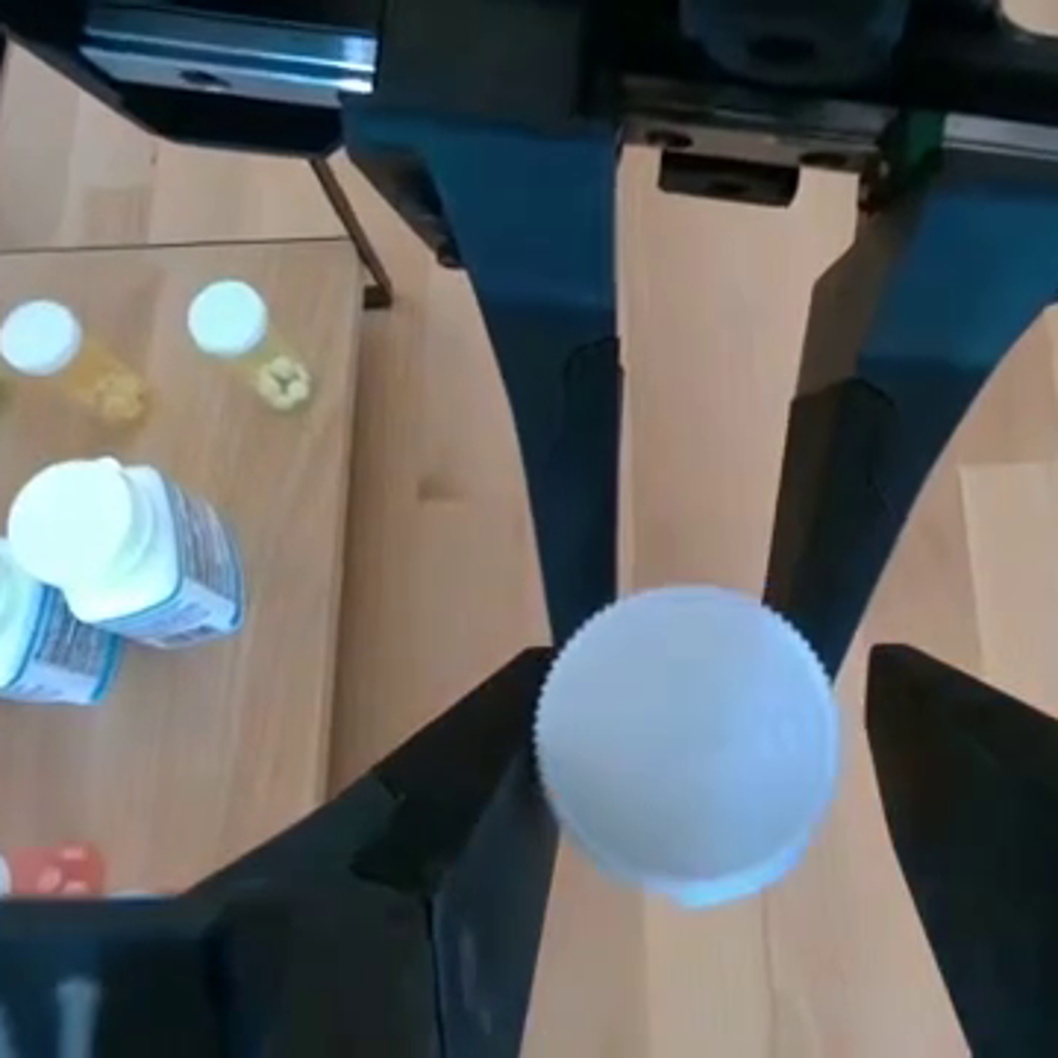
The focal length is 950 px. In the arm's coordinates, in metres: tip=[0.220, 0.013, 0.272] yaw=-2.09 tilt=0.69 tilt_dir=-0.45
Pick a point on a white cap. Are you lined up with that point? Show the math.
White cap: pixel (689, 718)
Spot straight below the gripper: (709, 679)
Error right in the picture ≈ -0.003 m
Error up in the picture ≈ -0.007 m
Picture right, in the arm's axes = (cos(yaw), sin(yaw)) = (cos(-2.09), sin(-2.09)) = (-0.496, -0.868)
Picture up, in the arm's axes = (-sin(yaw), cos(yaw)) = (0.868, -0.496)
Move = error right × picture right + error up × picture up = -0.003 × (-0.496, -0.868) + (-0.007) × (0.868, -0.496) = (-0.005, 0.006) m
New position = tip + move = (0.220, 0.013) + (-0.005, 0.006) = (0.215, 0.019) m
Distance to move = √((-0.005)² + 0.006²) = 0.008 m
Lined up (within 0.02 m)? 0.008 < 0.02, so yes
